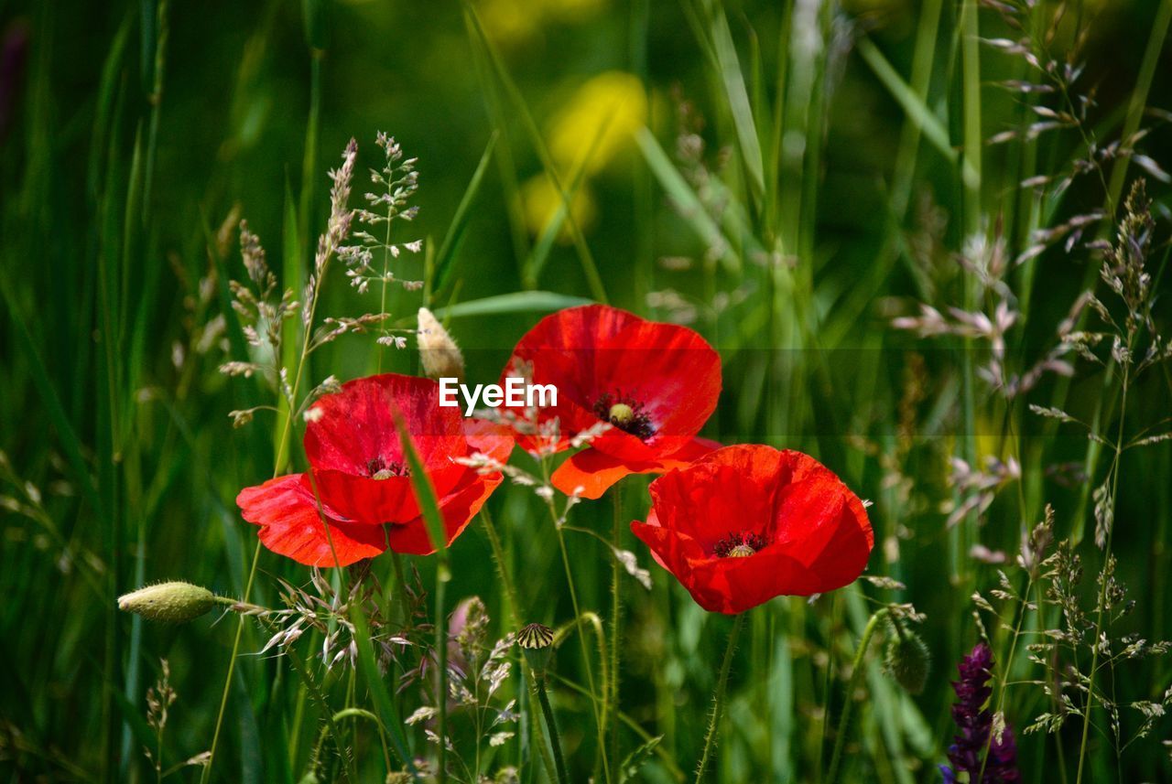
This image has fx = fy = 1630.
### longest dimension the red poppy flower near [374, 474]
Use centimeters.
7 centimeters.

### How far into the scene is the poppy stem near [615, 631], counting from the camera, in centimeters?
42 centimeters.

